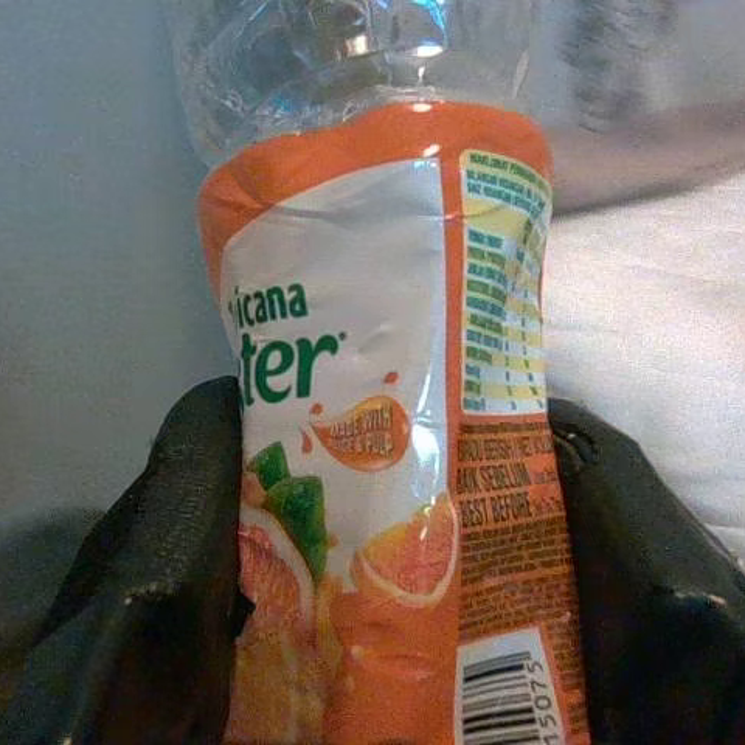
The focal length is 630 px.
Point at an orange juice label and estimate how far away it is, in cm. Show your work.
Location: (373, 241)
Edge pixels: (244, 436), (546, 421)
Apparent size = √((546 - 244)² + (436 - 421)²) = 302 px
Actual size ≈ 3.6 cm
Distance = focal length × actual size / apparent size = 630 × 3.6 / 302 = 7.5 cm
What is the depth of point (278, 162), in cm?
7.5
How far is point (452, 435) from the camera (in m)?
0.068
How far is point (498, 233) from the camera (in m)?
0.073
